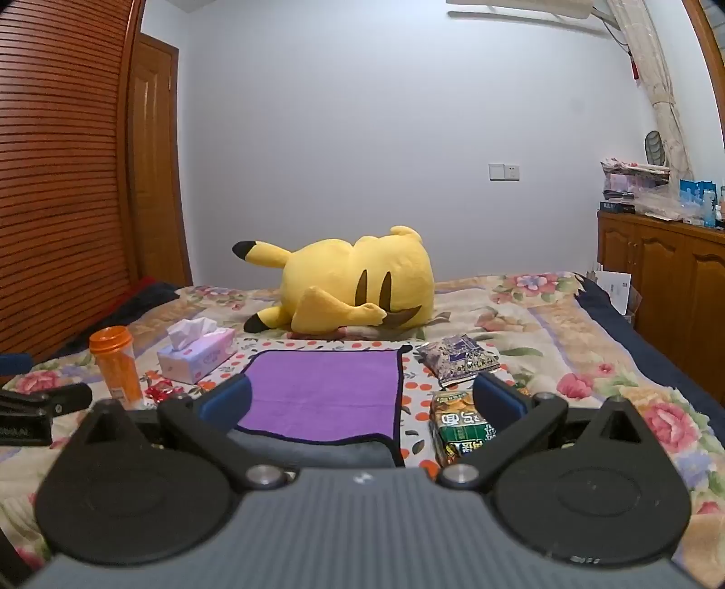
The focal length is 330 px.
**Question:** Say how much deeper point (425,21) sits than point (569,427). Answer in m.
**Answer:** 1.38 metres

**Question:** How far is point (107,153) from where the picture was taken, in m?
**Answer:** 0.82 metres

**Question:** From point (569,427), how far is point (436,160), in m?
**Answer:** 1.83 metres

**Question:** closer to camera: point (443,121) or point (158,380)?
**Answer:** point (158,380)

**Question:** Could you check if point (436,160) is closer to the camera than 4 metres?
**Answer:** yes

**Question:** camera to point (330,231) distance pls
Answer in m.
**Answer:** 1.90 metres

